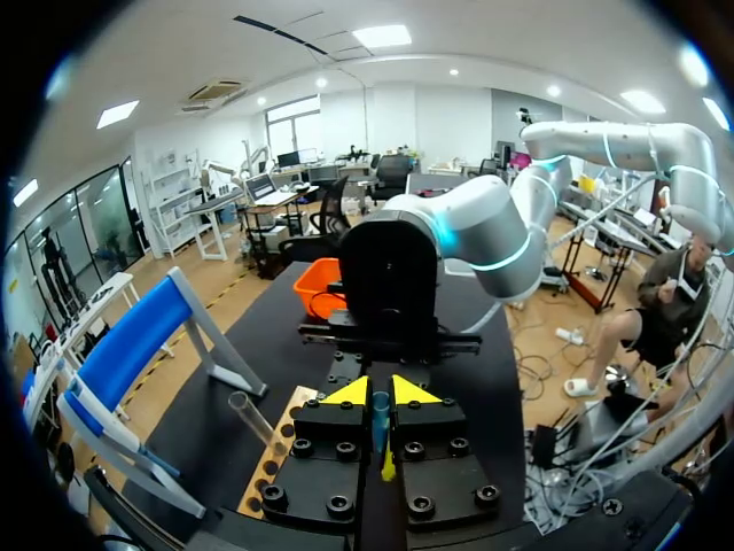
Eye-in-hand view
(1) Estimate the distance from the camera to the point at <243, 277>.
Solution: Approx. 2.34 m.
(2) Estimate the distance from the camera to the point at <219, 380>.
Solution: Approx. 0.42 m.
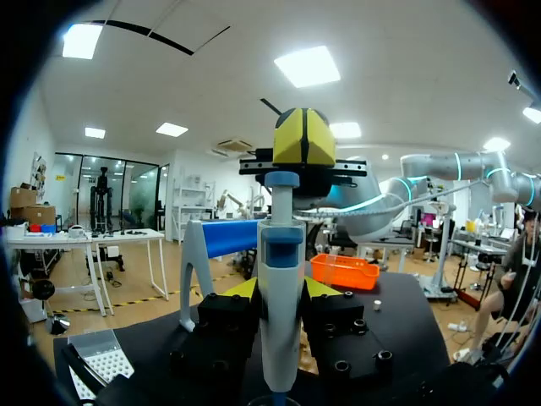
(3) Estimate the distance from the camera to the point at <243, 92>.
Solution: Approx. 2.08 m.
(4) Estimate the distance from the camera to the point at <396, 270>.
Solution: Approx. 2.68 m.
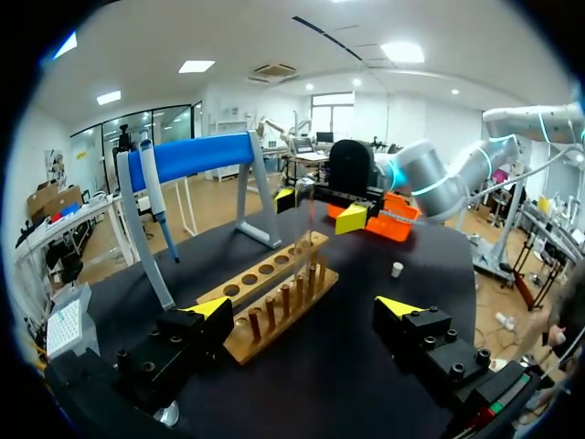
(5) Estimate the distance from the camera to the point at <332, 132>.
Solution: Approx. 5.47 m.
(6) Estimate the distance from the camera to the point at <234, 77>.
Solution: Approx. 3.29 m.
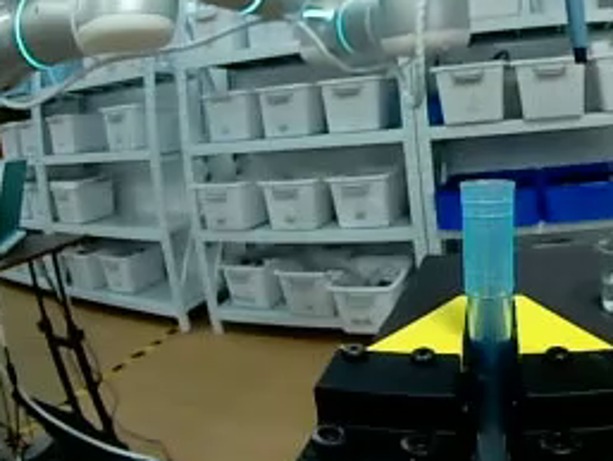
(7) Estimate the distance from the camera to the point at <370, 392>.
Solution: Approx. 0.09 m.
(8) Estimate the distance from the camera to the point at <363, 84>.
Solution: Approx. 2.07 m.
